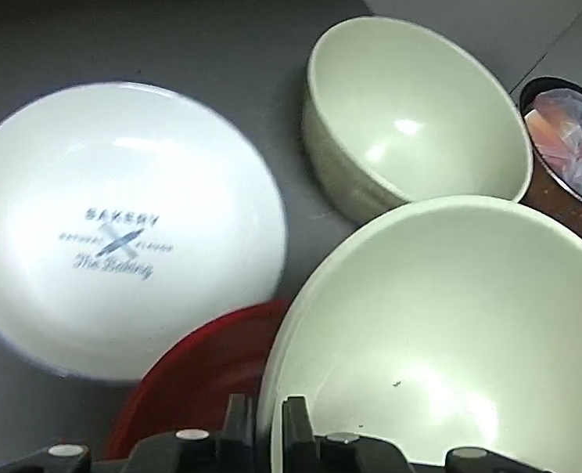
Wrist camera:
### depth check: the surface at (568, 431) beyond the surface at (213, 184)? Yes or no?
No

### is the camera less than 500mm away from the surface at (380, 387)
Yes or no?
Yes

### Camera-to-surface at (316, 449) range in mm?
I'd say 107mm.

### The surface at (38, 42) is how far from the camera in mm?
Close to 342mm.

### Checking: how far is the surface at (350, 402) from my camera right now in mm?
About 201mm from the camera.

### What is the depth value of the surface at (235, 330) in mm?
About 222mm from the camera.

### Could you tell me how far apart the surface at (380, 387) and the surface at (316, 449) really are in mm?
It comes to 104mm.

